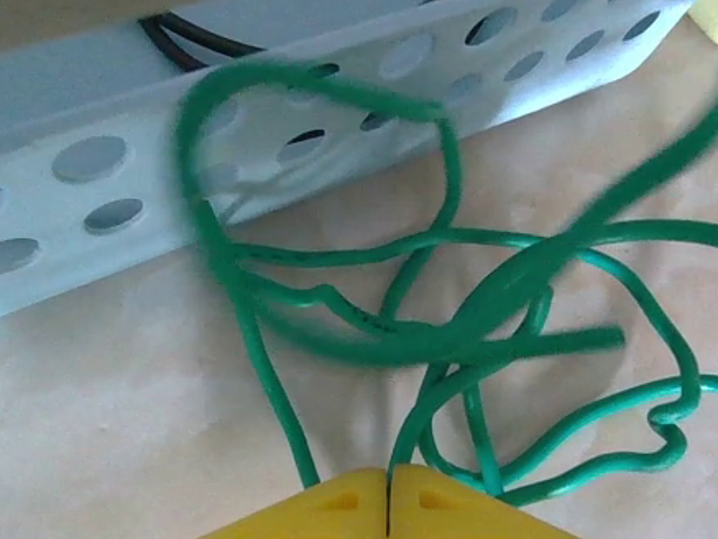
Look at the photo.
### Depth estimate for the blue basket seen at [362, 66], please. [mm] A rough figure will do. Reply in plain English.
87 millimeters.

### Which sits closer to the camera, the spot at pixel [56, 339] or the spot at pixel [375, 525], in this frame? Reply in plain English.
That's the spot at pixel [375, 525].

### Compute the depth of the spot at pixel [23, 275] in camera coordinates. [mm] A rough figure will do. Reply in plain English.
It's 94 millimeters away.

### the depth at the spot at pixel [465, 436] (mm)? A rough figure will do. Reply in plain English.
It's 109 millimeters away.

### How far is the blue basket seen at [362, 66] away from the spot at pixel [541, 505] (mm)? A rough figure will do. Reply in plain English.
~75 millimeters

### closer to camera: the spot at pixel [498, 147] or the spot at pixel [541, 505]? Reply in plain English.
Looks like the spot at pixel [541, 505].

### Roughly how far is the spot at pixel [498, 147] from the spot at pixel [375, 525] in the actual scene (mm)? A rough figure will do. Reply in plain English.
It comes to 87 millimeters.

